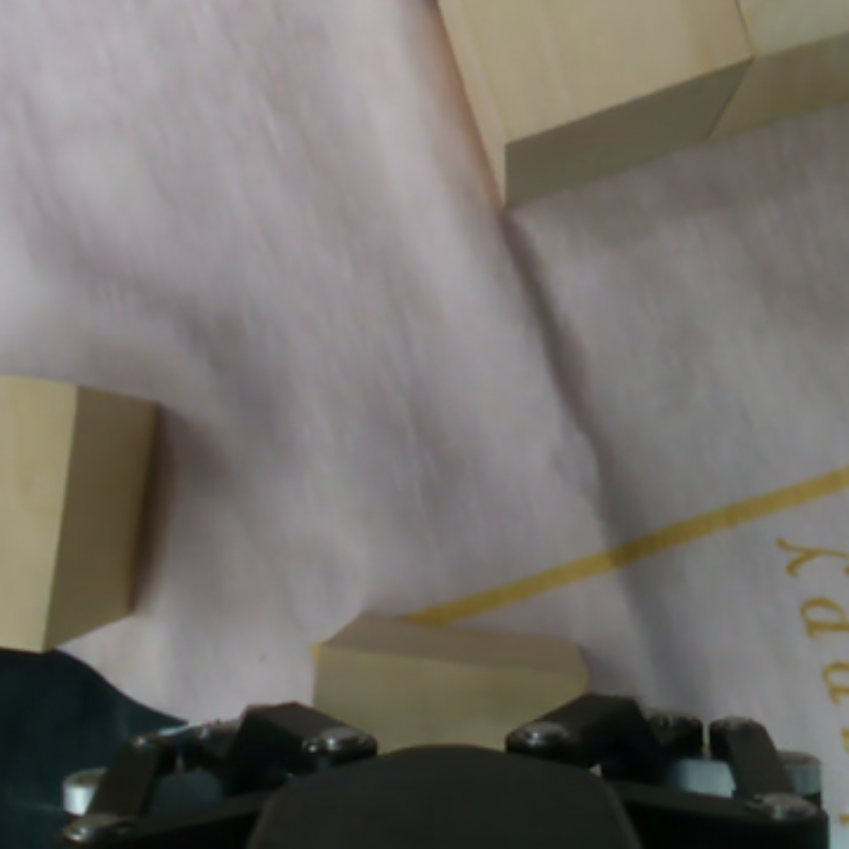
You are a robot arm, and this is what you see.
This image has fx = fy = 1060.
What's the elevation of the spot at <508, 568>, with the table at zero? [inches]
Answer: Its height is 0.0 in.
